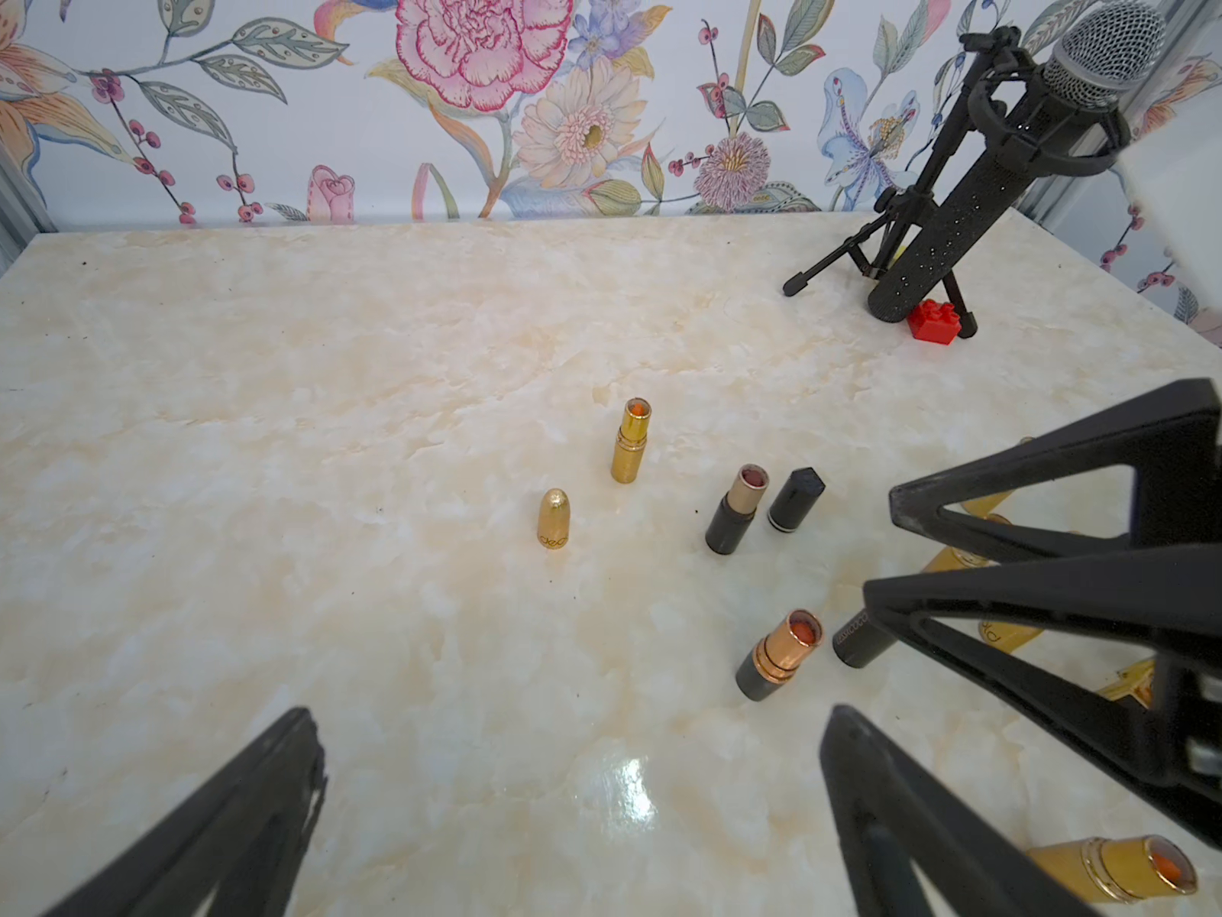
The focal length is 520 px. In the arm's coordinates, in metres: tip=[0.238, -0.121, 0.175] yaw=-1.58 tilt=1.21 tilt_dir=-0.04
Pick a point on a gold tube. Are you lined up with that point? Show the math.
Gold tube: at (1126, 870)
Spot straight below the gripper: (536, 854)
Gap right in the picture ≈ 0.218 m
Gap up in the picture ≈ -0.007 m
Picture right, in the arm's axes = (cos(yaw), sin(yaw)) = (cos(-1.58), sin(-1.58)) = (-0.009, -1.000)
Picture up, in the arm's axes = (-sin(yaw), cos(yaw)) = (1.000, -0.009)
Move = gap right × picture right + gap up × picture up = 0.218 × (-0.009, -1.000) + (-0.007) × (1.000, -0.009) = (-0.009, -0.218) m
New position = tip + move = (0.238, -0.121) + (-0.009, -0.218) = (0.229, -0.339) m
Distance to move = √((-0.009)² + (-0.218)²) = 0.218 m
Lined up (within 0.02 m)? 0.218 ≥ 0.02, so no
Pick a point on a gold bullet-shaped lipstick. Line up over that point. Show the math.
Gold bullet-shaped lipstick: at (638, 409)
Spot straight below the gripper: (536, 854)
Gap right in the picture ≈ 0.049 m
Gap up in the picture ≈ 0.199 m
Picture right, in the arm's axes = (cos(yaw), sin(yaw)) = (cos(-1.58), sin(-1.58)) = (-0.009, -1.000)
Picture up, in the arm's axes = (-sin(yaw), cos(yaw)) = (1.000, -0.009)
Move = gap right × picture right + gap up × picture up = 0.049 × (-0.009, -1.000) + 0.199 × (1.000, -0.009) = (0.199, -0.051) m
New position = tip + move = (0.238, -0.121) + (0.199, -0.051) = (0.437, -0.172) m
Distance to move = √(0.199² + (-0.051)²) = 0.205 m
Lined up before moving (within 0.02 m)? 0.205 ≥ 0.02, so no
